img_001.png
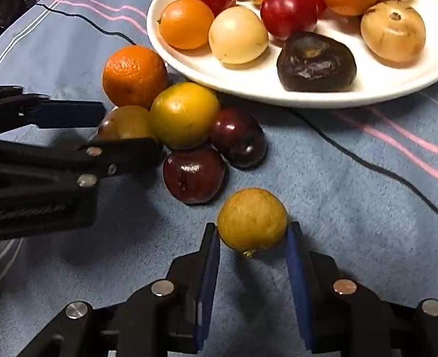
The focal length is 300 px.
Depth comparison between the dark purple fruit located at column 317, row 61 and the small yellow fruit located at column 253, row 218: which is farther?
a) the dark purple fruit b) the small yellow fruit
a
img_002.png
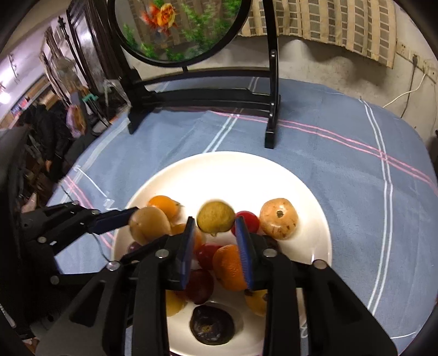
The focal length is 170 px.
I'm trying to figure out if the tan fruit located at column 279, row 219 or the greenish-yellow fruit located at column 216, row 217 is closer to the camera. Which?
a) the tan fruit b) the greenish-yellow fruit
b
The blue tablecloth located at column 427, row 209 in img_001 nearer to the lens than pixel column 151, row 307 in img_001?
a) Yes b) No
b
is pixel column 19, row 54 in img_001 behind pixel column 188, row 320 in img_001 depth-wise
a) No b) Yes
b
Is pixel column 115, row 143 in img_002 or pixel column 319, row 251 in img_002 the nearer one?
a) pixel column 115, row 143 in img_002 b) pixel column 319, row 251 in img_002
b
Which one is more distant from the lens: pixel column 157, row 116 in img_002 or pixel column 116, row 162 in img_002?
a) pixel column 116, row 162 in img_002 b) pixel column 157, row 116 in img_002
b
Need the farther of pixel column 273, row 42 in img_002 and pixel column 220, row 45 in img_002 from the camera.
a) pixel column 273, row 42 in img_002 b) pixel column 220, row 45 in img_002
b
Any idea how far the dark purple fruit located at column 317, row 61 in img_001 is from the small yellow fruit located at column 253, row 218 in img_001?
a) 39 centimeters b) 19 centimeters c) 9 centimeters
c
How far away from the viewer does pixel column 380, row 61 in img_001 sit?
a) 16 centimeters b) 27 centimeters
a
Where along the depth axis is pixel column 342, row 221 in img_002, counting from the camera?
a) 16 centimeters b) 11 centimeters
a
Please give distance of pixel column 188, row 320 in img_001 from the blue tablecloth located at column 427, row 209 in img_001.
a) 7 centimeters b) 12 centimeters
b
